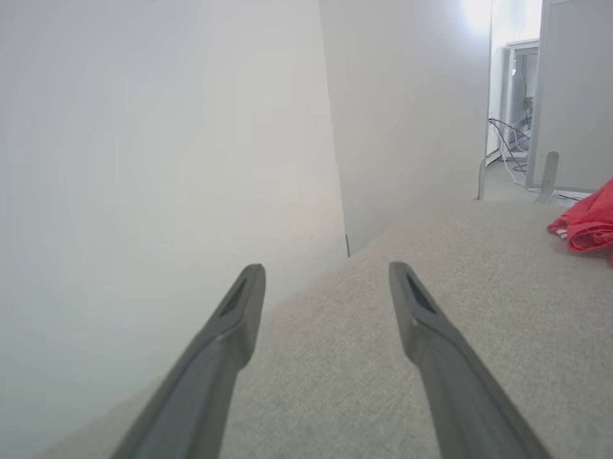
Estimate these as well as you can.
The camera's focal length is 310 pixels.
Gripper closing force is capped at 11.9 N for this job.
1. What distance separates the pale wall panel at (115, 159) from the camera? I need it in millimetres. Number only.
371
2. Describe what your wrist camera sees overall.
Two dark gripper fingers reach in from the bottom over a plain grey-beige surface bordered by pale upright panels. A piece of red fabric lies at the right edge. Beyond the panels, at the upper right, there is a bright area with some loose cables.
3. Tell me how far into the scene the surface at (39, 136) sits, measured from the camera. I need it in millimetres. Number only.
316
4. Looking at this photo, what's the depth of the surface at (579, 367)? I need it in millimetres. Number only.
186
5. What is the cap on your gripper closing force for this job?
The closing force is capped at 11.9 N.
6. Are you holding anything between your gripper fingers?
No, there is nothing between the fingers.
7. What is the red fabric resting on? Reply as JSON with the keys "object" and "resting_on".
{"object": "red fabric", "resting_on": "grey-beige surface"}
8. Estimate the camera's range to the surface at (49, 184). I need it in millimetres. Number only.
336
